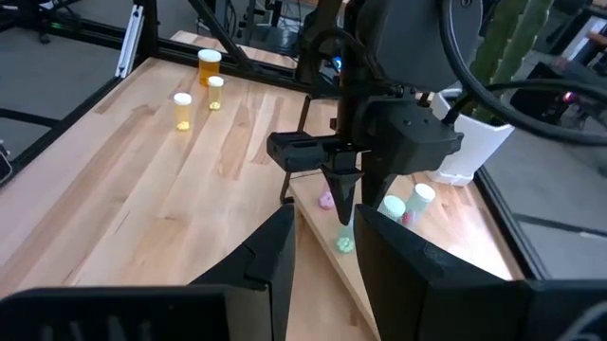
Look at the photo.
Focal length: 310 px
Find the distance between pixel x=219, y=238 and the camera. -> 38.8 cm.
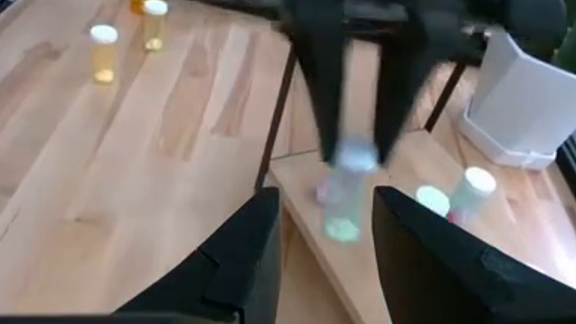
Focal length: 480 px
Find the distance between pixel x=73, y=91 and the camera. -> 50.4 cm.
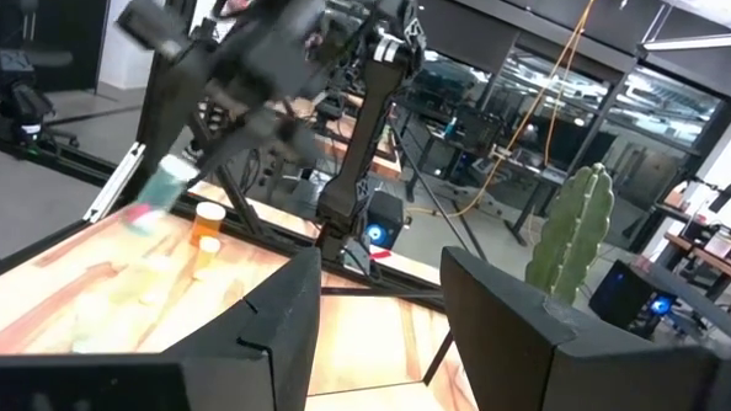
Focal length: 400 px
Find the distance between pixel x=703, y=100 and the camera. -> 437.2 cm.
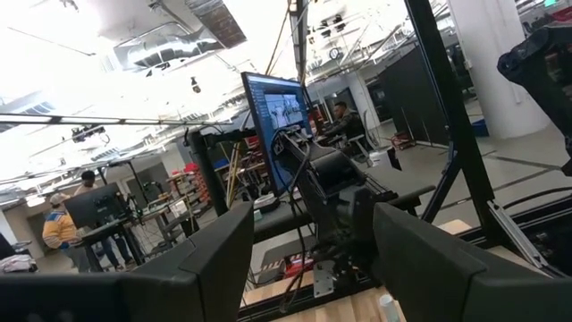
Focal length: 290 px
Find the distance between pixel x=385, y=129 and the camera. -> 531.2 cm.
